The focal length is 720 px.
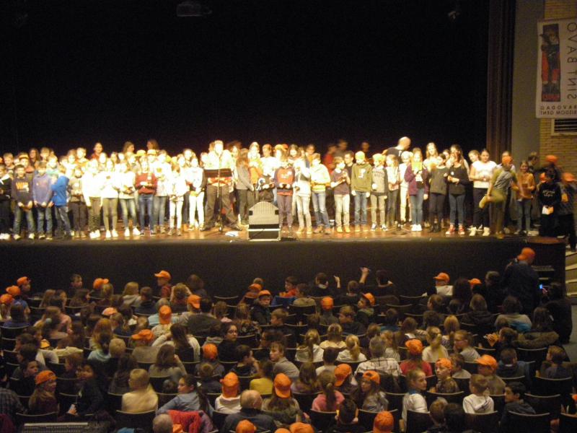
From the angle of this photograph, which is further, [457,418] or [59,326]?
[59,326]

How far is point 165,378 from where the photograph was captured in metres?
8.31

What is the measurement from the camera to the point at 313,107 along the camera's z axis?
1942 centimetres

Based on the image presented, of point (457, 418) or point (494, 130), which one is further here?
point (494, 130)

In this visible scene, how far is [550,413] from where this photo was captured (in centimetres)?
772

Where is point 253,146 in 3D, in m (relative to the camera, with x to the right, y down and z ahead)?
(-0.76, -1.52, 15.79)

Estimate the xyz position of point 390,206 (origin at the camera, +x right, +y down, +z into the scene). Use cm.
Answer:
(217, -22, 1542)

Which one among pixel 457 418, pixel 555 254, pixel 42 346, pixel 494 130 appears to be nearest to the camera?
pixel 457 418

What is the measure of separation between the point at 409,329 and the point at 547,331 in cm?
182

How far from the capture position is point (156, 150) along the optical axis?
1628cm

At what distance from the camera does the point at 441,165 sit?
1447 cm

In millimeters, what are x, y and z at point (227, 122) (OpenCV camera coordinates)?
(-1662, -2566, 19734)

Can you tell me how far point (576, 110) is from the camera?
1514 cm

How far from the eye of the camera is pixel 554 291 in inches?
435

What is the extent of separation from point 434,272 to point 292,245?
2815 mm

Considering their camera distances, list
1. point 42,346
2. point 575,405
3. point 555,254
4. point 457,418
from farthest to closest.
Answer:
point 555,254
point 42,346
point 575,405
point 457,418

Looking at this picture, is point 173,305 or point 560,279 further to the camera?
point 560,279

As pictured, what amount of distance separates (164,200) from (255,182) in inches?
77.8

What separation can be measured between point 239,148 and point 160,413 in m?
10.3

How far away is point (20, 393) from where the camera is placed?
8492mm

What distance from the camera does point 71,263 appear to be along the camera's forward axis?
48.6 ft

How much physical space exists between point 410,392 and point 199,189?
8627 millimetres

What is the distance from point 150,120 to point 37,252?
20.1 feet
